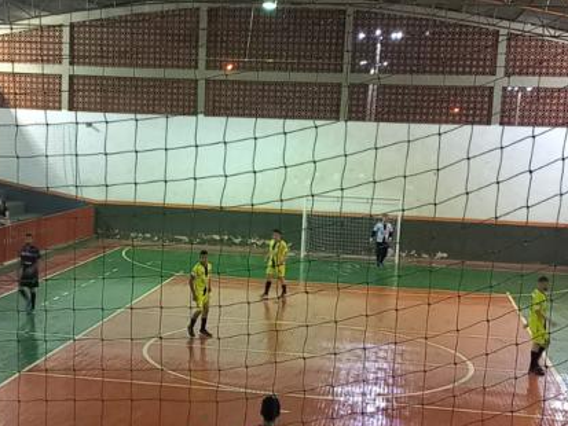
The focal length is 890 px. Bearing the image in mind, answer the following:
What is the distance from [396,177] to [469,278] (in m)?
3.18

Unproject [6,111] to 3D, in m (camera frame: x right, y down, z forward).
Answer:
(-8.57, -3.14, 27.00)

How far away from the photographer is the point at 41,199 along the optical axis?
89.4 ft

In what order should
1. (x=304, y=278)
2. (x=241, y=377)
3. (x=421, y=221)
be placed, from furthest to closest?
(x=421, y=221) → (x=304, y=278) → (x=241, y=377)

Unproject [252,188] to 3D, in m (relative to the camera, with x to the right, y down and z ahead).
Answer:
(-0.95, -0.69, 26.10)

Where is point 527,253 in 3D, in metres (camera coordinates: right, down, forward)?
(6.78, 1.18, 25.91)

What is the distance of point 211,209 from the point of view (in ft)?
86.3

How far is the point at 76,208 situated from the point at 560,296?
13.8m

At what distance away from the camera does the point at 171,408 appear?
11151 millimetres

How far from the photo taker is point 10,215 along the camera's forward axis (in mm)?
26013

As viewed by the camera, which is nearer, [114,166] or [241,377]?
[241,377]

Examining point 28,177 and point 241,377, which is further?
point 28,177

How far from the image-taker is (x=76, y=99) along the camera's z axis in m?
26.6

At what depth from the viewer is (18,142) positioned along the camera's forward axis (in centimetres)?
2733

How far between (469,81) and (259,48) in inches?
234

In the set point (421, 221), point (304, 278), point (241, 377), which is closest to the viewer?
point (241, 377)

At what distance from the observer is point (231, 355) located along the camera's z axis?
1410 cm

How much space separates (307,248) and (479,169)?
5.37 m

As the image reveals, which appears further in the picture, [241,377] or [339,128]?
[339,128]

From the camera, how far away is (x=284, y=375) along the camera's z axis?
13.0 meters

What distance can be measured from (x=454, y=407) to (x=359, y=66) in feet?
50.4

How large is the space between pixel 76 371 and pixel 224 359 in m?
2.40

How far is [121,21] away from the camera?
26.3 m
